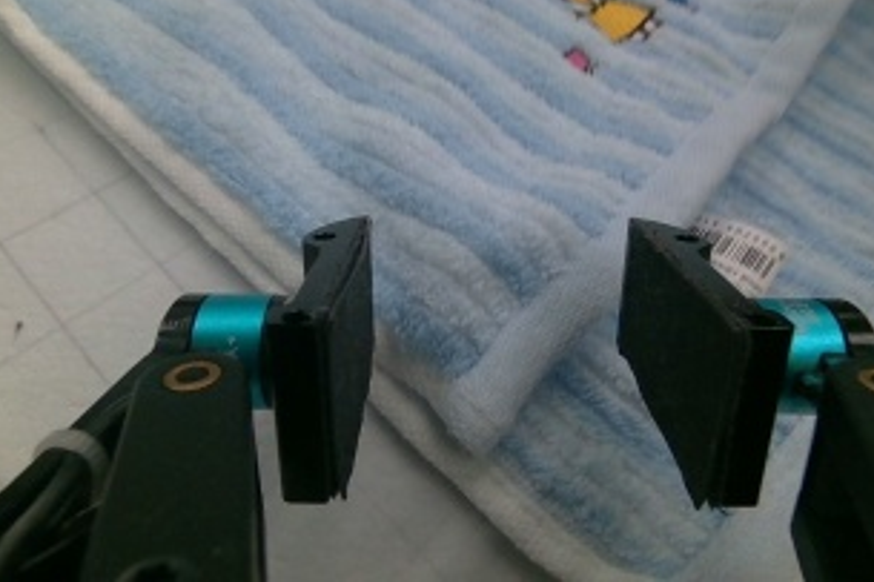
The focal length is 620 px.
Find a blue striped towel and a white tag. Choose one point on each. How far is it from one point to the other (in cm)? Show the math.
Blue striped towel: pixel (494, 73), depth ≈ 16.4 cm
White tag: pixel (749, 250), depth ≈ 14.6 cm
Offset in the image plane ≈ 7.5 cm
Depth offset = 16.4 - 14.6 = 1.8 cm
Distance = √(offset in the image plane² + depth offset²) = √(7.5² + 1.8²) = 7.7 cm
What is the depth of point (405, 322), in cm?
11.1
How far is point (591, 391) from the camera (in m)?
0.118
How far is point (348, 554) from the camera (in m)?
0.097
